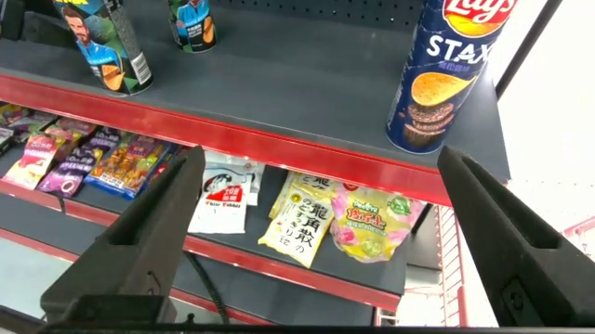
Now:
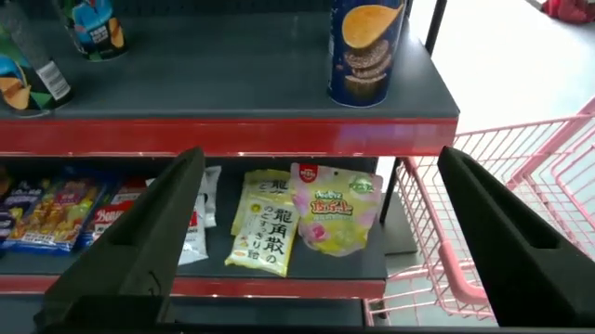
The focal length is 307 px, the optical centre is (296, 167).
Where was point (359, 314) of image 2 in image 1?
[369, 316]
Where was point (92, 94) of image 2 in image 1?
[181, 86]
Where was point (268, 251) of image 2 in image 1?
[298, 241]
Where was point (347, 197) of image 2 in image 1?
[383, 213]
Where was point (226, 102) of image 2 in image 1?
[291, 119]
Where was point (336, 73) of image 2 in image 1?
[397, 118]
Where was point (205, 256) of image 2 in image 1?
[243, 231]
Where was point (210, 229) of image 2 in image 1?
[251, 207]
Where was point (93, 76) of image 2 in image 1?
[183, 67]
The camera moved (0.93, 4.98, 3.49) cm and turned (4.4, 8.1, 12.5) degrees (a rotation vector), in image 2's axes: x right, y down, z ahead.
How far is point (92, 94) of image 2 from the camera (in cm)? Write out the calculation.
Same point in image 1: (181, 86)
Lens distortion: small
With the camera's turn undone = (181, 86) rotated by (-4.4, -8.1, -12.5) degrees = (117, 139)
Disparity in y = 139 - 94 = 45 px
Pixels from centre = 139 - 167 = -28 px
Depth = (focal length · move down - pixels from centre · move ahead) / disparity = (307 · 4.98 - (-28) · 3.49) / 45 = (1528.86 - (-97.72)) / 45 = 1626.58 / 45 = 36.1 cm
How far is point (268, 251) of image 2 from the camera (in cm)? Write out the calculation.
Same point in image 1: (298, 241)
Lens distortion: small
With the camera's turn undone = (298, 241) rotated by (-4.4, -8.1, -12.5) degrees = (273, 269)
Disparity in y = 269 - 251 = 18 px
Pixels from centre = 269 - 167 = 102 px
Depth = (focal length · move down - pixels from centre · move ahead) / disparity = (307 · 4.98 - 102 · 3.49) / 18 = (1528.86 - 355.98) / 18 = 1172.88 / 18 = 65.2 cm
